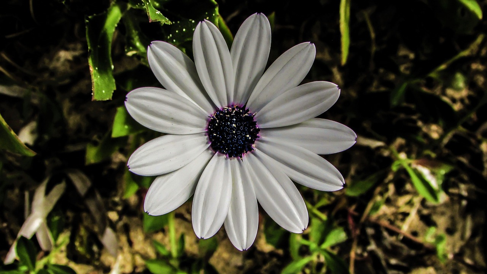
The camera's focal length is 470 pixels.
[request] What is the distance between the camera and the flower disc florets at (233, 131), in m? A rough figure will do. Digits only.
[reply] 0.13
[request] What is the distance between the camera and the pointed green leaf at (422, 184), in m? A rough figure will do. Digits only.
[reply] 0.16
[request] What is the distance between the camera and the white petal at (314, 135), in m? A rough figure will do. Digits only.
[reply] 0.12
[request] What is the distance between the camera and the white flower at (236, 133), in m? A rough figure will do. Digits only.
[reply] 0.13
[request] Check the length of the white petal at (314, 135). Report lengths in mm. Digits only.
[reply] 24
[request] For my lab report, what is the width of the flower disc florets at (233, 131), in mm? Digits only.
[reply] 14
